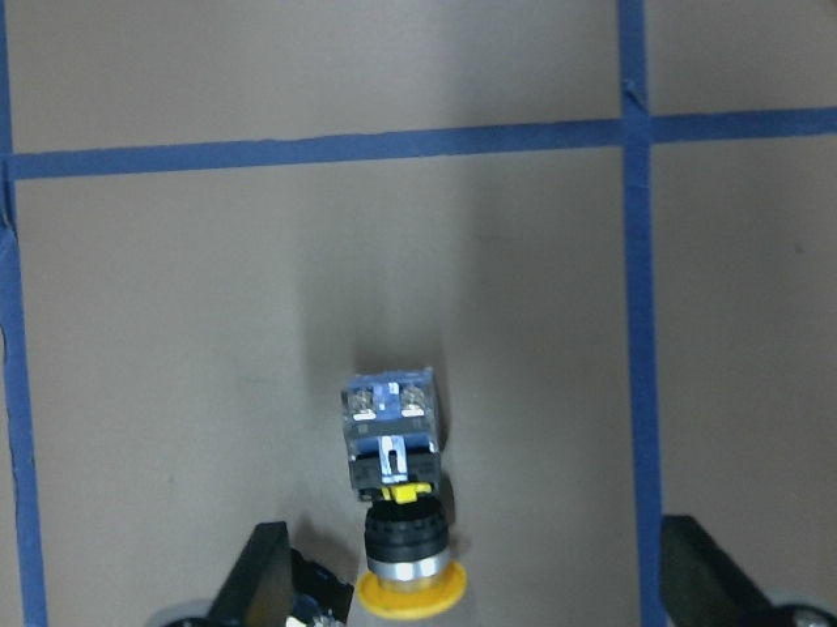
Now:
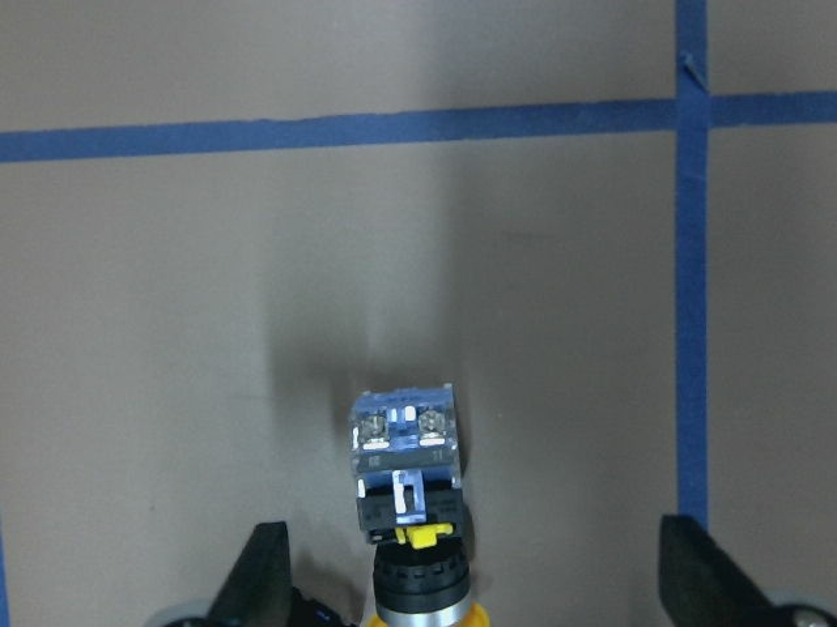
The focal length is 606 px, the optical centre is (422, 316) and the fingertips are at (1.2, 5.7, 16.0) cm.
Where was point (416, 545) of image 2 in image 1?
[399, 500]
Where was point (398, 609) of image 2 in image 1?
[385, 559]
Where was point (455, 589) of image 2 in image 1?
[435, 543]
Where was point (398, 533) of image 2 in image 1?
[383, 491]
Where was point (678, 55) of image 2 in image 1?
[622, 81]
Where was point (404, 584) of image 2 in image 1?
[390, 537]
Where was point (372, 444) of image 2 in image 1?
[361, 415]
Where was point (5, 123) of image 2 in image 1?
[44, 143]
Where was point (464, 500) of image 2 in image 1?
[443, 468]
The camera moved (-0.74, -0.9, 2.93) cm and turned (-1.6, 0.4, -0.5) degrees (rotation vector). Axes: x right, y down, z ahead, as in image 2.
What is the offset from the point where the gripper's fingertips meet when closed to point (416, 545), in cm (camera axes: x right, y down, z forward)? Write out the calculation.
In image 1: (399, 500)
Lens distortion: small
Corrected for the turn = (399, 500) rotated by (1.6, -0.4, 0.5) degrees = (393, 481)
Parallax in y = 481 − 545 = -64 px
Pixels from centre = 481 − 316 = 165 px
Depth = (focal length × move down − pixels from centre × move ahead) ÷ parallax = (606 × (-0.9) − 165 × 2.93) ÷ (-64) = (-545.4 − 483.45) ÷ (-64) = -1028.85 ÷ (-64) = 16.1 cm
Right of the camera = (x − centre x) × depth ÷ focal length = (416 − 422) × 16.1 ÷ 606 = -0.2 cm
Down from the camera = (y − centre y) × depth ÷ focal length = (545 − 316) × 16.1 ÷ 606 = 6.1 cm
Offset = (right, down, depth) − fingertips = (-0.2, 6.1, 16.1) − (1.2, 5.7, 16.0) = (-1.4, 0.4, 0.1) cm
Between the fingers? yes
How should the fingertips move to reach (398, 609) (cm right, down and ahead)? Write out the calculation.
In image 1: (385, 559)
Lens distortion: small
Corrected for the turn = (385, 559) rotated by (1.6, -0.4, 0.5) degrees = (379, 539)
Parallax in y = 539 − 609 = -70 px
Pixels from centre = 539 − 316 = 223 px
Depth = (focal length × move down − pixels from centre × move ahead) ÷ parallax = (606 × (-0.9) − 223 × 2.93) ÷ (-70) = (-545.4 − 653.39) ÷ (-70) = -1198.79 ÷ (-70) = 17.1 cm
Right of the camera = (x − centre x) × depth ÷ focal length = (398 − 422) × 17.1 ÷ 606 = -0.7 cm
Down from the camera = (y − centre y) × depth ÷ focal length = (609 − 316) × 17.1 ÷ 606 = 8.3 cm
Offset = (right, down, depth) − fingertips = (-0.7, 8.3, 17.1) − (1.2, 5.7, 16.0) = (-1.9, 2.6, 1.1) cm
Between the fingers? no
